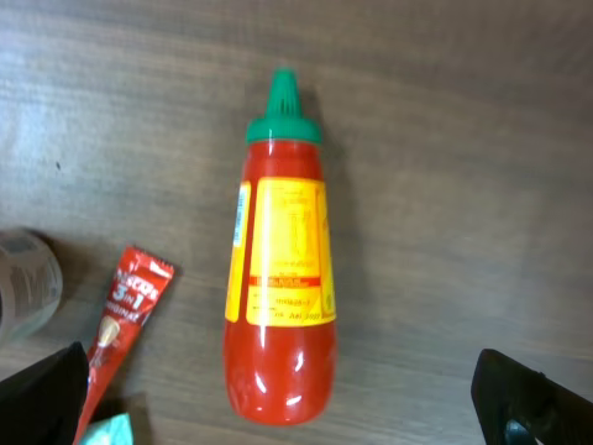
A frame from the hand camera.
The gap from the gripper tips to the sauce bottle at pixel <283, 291> is around 0.10 m.
